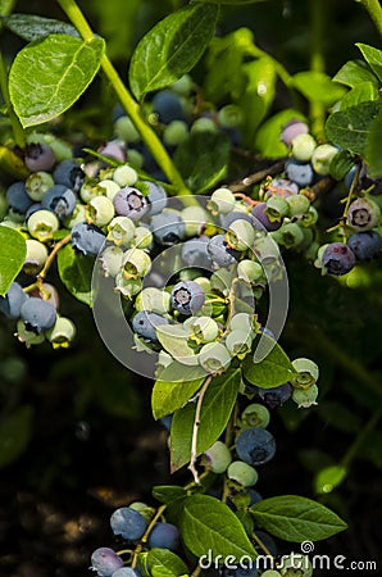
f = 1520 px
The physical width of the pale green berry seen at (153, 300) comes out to 0.5 inches.
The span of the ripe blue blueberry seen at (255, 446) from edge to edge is 0.6 inches.
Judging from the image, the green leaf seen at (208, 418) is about 1.7 inches long.
